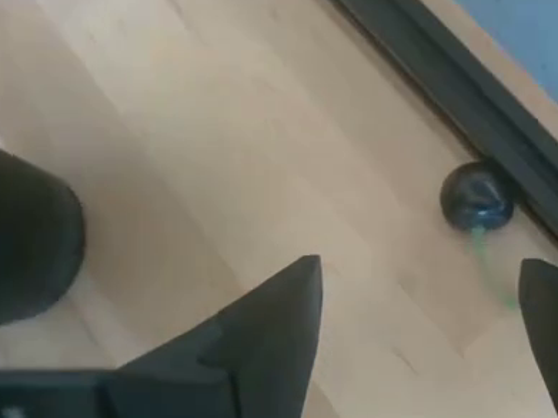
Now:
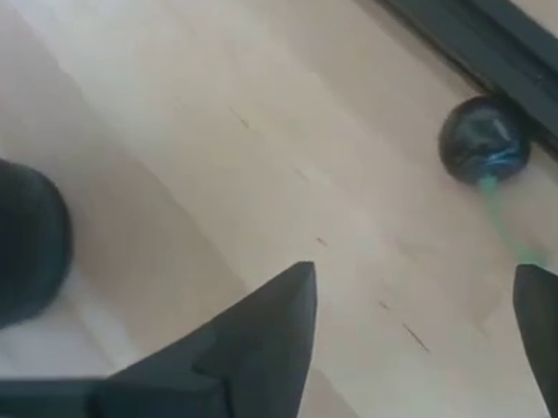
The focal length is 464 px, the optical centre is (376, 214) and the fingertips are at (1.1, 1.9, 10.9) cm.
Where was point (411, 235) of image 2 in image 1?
[406, 270]
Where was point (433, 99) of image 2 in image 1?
[436, 157]
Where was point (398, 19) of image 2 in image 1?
[411, 88]
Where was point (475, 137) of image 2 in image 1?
[472, 194]
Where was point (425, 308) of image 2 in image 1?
[416, 334]
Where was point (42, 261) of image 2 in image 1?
[58, 260]
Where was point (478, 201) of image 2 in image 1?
[468, 247]
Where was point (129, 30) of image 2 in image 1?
[164, 58]
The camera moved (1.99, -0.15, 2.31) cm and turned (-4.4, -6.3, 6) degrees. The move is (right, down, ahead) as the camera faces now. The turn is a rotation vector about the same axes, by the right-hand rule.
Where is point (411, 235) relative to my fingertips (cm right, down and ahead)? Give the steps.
Match in image 1: (406, 270)
Lens distortion: small
With the camera's turn undone = (406, 270) rotated by (4.4, 6.3, -6) degrees = (461, 229)
Disparity in x = 461 - 411 = 50 px
Pixels from centre = 461 - 376 = 85 px
Depth = (focal length * move right - pixels from centre * move ahead) / disparity = (464 * 1.99 - 85 * 2.31) / 50 = (923.36 - 196.35) / 50 = 727.01 / 50 = 14.5 cm
Right of the camera = (x - centre x) * depth / focal length = (411 - 376) * 14.5 / 464 = 1.1 cm
Down from the camera = (y - centre y) * depth / focal length = (235 - 214) * 14.5 / 464 = 0.7 cm
Offset = (right, down, depth) - fingertips = (1.1, 0.7, 14.5) - (1.1, 1.9, 10.9) = (0.0, -1.2, 3.6) cm
Between the fingers? no
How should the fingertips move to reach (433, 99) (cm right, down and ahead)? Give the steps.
Match in image 1: (436, 157)
Lens distortion: small
With the camera's turn undone = (436, 157) rotated by (4.4, 6.3, -6) degrees = (481, 110)
Disparity in x = 481 - 433 = 48 px
Pixels from centre = 481 - 376 = 105 px
Depth = (focal length * move right - pixels from centre * move ahead) / disparity = (464 * 1.99 - 105 * 2.31) / 48 = (923.36 - 242.55) / 48 = 680.81 / 48 = 14.2 cm
Right of the camera = (x - centre x) * depth / focal length = (433 - 376) * 14.2 / 464 = 1.7 cm
Down from the camera = (y - centre y) * depth / focal length = (99 - 214) * 14.2 / 464 = -3.5 cm
Offset = (right, down, depth) - fingertips = (1.7, -3.5, 14.2) - (1.1, 1.9, 10.9) = (0.6, -5.4, 3.3) cm
Between the fingers? no
